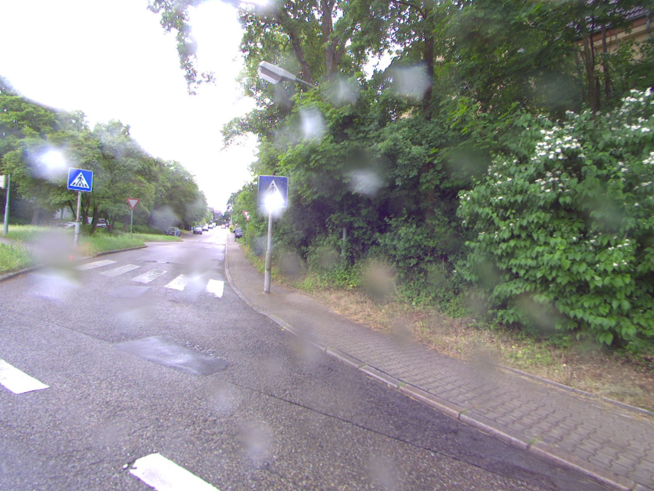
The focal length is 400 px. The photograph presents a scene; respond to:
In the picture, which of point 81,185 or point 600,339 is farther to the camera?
point 81,185

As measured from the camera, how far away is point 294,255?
13.7 m

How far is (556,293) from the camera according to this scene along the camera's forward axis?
5.82m

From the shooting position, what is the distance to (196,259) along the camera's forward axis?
2164 cm

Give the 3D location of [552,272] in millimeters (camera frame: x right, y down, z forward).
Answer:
(3202, 367, 5677)

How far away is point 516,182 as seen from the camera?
241 inches

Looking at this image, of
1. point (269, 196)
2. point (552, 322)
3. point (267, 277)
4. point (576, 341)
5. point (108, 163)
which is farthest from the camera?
point (108, 163)

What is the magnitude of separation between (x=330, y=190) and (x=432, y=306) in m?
4.29

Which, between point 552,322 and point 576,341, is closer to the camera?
point 576,341

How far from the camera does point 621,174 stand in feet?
16.0

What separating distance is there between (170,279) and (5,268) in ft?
13.5

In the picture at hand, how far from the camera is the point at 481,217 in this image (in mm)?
7652

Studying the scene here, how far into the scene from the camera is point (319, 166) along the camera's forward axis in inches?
406

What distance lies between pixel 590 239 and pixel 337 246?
7212 mm

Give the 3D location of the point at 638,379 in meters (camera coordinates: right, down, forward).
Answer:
(3.99, 1.64, 5.05)

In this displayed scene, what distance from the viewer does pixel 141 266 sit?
48.7 feet

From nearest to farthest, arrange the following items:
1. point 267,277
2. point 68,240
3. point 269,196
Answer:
point 269,196, point 267,277, point 68,240

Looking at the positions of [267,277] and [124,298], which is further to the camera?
[267,277]

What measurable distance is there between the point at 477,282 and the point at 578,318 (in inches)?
65.7

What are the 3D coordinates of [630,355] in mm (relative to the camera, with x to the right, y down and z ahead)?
(4076, 1425, 5319)

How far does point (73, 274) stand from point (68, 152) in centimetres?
978

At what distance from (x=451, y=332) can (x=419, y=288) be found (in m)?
1.79

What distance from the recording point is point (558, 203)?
5892mm
